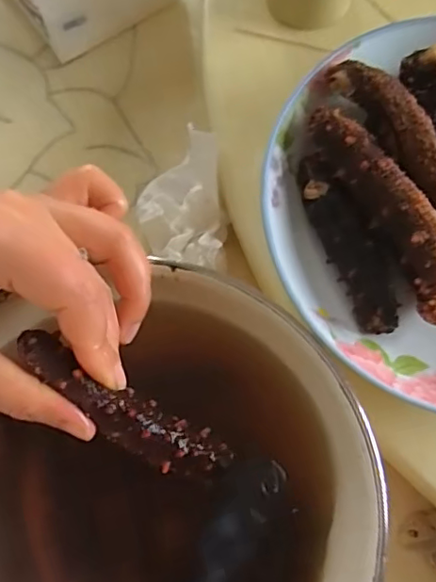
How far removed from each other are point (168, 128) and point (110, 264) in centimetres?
15.0

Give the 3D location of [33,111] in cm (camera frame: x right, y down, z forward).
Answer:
(-11.4, -11.1, 36.5)

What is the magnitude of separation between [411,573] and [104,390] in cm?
18.7

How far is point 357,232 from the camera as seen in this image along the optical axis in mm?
257

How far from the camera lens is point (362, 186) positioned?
0.251 metres

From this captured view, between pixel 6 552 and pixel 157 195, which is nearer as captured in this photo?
pixel 6 552

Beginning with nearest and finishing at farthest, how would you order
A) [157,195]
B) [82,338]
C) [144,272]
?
[82,338]
[144,272]
[157,195]

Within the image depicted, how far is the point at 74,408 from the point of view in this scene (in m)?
0.218

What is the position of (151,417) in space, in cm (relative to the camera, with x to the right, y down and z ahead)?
(-2.6, 5.1, 22.7)

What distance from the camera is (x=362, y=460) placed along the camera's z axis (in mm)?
222

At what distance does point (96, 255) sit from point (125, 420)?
0.218 ft

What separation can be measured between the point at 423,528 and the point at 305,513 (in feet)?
0.244

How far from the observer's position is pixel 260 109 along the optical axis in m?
0.309

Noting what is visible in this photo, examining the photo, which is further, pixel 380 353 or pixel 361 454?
pixel 380 353

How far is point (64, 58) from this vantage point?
1.219ft

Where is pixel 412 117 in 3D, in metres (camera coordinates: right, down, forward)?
(0.087, -0.077, 0.249)

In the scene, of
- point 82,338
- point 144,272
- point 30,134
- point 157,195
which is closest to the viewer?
point 82,338

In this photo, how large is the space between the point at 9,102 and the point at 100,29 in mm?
72

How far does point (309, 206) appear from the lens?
0.271 meters

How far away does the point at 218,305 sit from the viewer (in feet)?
0.825

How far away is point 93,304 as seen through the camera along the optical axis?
204mm

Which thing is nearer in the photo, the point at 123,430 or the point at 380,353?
the point at 123,430

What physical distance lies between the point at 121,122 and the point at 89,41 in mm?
57
